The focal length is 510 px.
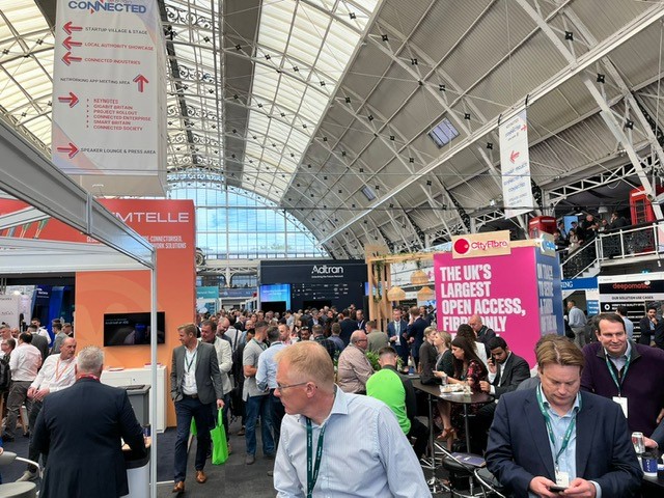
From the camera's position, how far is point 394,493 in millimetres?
1453

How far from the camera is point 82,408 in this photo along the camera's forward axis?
107 inches

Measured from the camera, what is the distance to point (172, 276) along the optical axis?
7809 mm

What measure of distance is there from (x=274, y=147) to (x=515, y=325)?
931 inches

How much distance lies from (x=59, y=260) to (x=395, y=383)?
9.55ft

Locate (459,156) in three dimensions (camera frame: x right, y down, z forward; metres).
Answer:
(4.49, -3.28, 17.94)

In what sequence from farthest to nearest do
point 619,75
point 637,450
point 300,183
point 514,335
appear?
1. point 300,183
2. point 619,75
3. point 514,335
4. point 637,450

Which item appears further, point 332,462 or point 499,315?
point 499,315

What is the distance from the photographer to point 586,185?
15508 millimetres

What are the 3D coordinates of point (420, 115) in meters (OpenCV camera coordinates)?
(2.93, -4.40, 16.77)

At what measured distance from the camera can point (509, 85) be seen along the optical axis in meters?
13.2

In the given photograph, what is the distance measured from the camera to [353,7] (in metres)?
14.4

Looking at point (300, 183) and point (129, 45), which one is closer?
point (129, 45)

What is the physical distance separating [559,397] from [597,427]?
0.17m

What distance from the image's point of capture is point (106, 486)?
2748 millimetres

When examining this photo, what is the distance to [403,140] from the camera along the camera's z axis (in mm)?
18500

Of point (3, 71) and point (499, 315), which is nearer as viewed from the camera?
point (499, 315)

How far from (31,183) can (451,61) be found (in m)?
14.0

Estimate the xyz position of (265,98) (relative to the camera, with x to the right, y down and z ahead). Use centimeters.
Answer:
(-302, -682, 2292)

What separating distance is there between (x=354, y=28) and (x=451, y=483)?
42.9 feet

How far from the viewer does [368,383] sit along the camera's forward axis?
4.05 m

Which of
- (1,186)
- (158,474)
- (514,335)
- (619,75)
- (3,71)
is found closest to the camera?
(1,186)

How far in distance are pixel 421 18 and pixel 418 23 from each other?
24 centimetres
